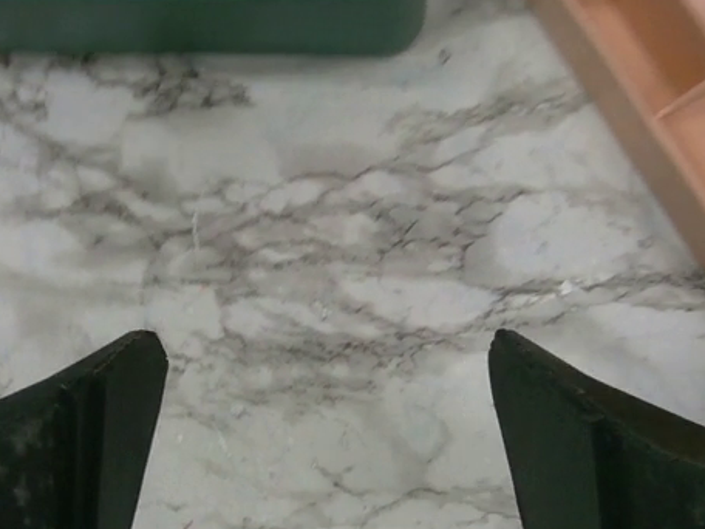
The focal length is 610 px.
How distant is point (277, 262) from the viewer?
31.9 cm

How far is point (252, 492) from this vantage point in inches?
12.26

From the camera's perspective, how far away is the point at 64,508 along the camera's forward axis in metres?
0.097

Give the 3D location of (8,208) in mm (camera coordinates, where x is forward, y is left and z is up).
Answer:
(343, 197, 32)

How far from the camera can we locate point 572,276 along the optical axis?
0.978 feet

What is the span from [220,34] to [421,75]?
0.340 feet

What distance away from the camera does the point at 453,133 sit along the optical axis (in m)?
0.312

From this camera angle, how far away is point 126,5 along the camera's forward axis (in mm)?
264

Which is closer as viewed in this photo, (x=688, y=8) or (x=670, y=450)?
(x=670, y=450)

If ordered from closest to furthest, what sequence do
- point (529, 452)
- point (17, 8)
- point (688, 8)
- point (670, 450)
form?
point (670, 450) → point (529, 452) → point (688, 8) → point (17, 8)

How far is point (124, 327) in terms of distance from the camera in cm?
32.8

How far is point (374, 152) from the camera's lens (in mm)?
317

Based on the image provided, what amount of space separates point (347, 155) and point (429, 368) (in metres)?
0.118

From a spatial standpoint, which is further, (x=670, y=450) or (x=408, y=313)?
(x=408, y=313)

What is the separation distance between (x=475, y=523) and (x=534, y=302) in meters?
0.112

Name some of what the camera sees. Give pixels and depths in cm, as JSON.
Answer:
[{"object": "tray", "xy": [156, 20], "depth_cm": 28.1}]

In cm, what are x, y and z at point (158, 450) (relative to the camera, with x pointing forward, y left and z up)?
(32.0, 10.3, -9.9)

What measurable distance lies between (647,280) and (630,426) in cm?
23.3
